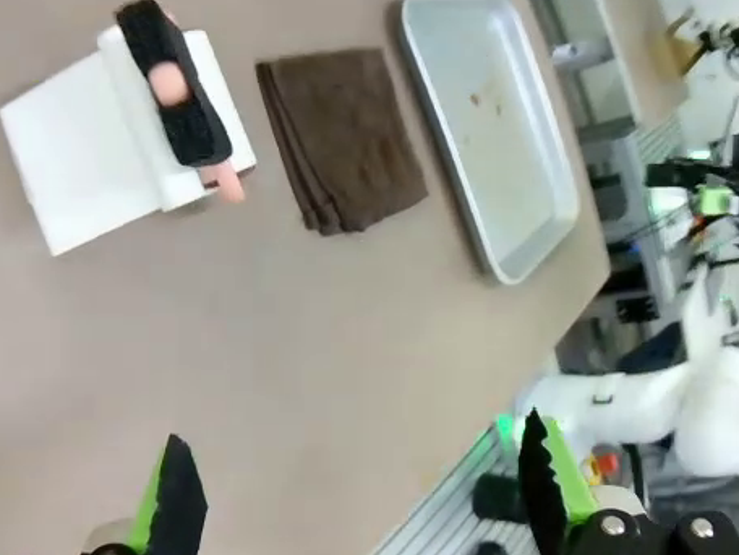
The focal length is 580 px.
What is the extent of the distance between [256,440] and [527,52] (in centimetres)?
70.8

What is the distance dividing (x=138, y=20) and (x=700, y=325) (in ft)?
7.97

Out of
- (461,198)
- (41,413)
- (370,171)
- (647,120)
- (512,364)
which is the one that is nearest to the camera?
(41,413)

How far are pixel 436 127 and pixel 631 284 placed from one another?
1784 millimetres

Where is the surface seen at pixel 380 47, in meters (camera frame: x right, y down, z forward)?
(0.013, -0.247, 0.597)

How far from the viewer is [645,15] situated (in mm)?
2276

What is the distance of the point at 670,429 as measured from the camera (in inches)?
32.86

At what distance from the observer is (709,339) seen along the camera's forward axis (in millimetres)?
2215

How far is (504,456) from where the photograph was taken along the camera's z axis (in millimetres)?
925

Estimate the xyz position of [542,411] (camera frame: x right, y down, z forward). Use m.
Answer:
(0.293, 0.224, 0.942)

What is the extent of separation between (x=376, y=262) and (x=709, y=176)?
338mm

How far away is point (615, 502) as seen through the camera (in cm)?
10.4

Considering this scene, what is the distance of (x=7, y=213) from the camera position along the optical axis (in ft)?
1.03

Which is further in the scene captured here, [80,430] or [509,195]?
[509,195]

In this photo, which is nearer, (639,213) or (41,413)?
(41,413)

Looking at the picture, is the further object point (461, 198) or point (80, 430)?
point (461, 198)

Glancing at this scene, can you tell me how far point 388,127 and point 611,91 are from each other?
3269 mm

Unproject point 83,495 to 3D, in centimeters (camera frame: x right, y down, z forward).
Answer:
(-18.4, 14.0, 32.8)

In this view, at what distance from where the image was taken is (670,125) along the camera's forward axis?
2460mm

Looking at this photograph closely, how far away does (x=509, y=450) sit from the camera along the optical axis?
36.58 inches

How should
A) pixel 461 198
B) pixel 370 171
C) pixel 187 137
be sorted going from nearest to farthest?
pixel 187 137 < pixel 370 171 < pixel 461 198

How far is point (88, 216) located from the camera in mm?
327

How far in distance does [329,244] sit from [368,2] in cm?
29.3
